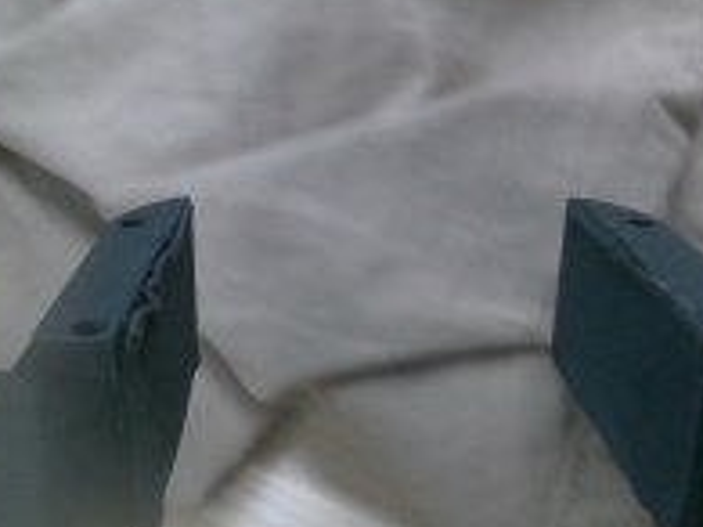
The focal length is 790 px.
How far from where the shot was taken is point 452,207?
0.155m

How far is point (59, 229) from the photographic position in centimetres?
17.8

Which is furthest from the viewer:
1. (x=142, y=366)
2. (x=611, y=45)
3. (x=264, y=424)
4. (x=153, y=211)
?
(x=611, y=45)

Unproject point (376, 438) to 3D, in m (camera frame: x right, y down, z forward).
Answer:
(0.004, 0.027, 0.125)

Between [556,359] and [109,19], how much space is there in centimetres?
14.4

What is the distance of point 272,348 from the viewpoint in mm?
140

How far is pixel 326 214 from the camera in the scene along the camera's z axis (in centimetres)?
15.9

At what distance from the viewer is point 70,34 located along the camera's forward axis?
0.195 metres

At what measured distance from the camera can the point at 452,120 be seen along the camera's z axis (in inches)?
6.44

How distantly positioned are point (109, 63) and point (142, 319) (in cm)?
13.1

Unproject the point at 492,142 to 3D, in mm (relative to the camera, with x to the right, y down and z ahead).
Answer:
(28, -25, 160)

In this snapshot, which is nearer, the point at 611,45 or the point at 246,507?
the point at 246,507

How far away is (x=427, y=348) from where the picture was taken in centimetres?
13.1

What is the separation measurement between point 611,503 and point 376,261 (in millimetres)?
61

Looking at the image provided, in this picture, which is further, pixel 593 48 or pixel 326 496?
pixel 593 48

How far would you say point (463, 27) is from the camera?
6.91 inches

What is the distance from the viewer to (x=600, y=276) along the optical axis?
0.093 meters

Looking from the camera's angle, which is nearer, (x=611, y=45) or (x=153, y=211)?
(x=153, y=211)

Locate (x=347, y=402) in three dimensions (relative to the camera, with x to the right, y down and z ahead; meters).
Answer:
(-0.001, 0.022, 0.130)

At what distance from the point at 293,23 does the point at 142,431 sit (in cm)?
12.6

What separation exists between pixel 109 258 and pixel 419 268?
0.234ft

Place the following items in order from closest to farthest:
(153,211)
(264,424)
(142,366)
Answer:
(142,366) < (153,211) < (264,424)

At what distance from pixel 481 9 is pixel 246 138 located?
2.40 inches
